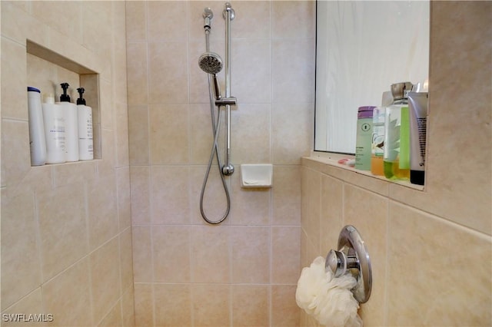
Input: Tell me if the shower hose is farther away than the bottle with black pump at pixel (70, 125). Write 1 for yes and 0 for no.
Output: 1
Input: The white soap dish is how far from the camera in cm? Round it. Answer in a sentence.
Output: The white soap dish appears at a camera distance of 127 cm.
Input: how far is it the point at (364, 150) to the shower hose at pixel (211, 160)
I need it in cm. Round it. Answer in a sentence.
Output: The direct distance between the point at (364, 150) and the shower hose at pixel (211, 160) works out to 73 cm.
